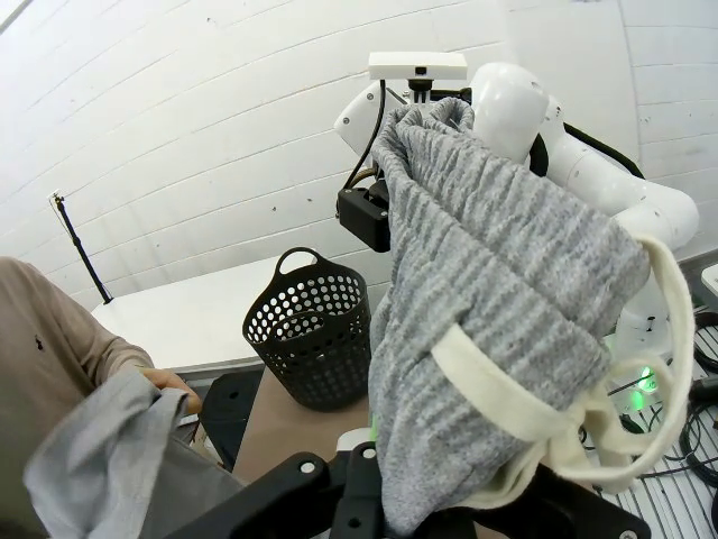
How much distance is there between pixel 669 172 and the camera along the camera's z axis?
1580 millimetres

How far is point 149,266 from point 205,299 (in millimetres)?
931

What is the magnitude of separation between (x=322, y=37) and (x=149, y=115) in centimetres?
89.1

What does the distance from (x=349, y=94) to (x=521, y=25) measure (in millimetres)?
810

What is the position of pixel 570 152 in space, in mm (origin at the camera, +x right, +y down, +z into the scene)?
(464, -267, 775)

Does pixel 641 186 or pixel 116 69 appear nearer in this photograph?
pixel 641 186

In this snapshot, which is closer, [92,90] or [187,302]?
[187,302]

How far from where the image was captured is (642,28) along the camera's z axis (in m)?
1.279

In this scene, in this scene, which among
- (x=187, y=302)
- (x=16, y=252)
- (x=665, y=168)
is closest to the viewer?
(x=187, y=302)

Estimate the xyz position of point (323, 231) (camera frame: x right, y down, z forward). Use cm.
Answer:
(-15.9, -20.0, 188.6)

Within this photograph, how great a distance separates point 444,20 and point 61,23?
1.914 metres

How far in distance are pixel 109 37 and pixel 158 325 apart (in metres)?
1.432

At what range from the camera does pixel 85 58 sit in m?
1.502

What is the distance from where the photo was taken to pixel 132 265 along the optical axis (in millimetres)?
2048

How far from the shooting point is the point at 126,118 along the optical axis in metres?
1.667

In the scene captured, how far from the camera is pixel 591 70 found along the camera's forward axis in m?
1.425

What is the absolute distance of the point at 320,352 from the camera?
25.64 inches

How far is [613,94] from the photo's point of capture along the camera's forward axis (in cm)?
145.7

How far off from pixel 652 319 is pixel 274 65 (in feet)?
5.423

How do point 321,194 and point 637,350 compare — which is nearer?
point 637,350

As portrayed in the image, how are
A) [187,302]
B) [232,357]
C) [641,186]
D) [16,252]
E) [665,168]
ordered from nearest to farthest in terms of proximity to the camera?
[641,186] < [232,357] < [187,302] < [665,168] < [16,252]

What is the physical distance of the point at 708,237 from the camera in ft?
5.630

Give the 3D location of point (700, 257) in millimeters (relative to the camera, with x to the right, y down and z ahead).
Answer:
(1975, -98, 1738)
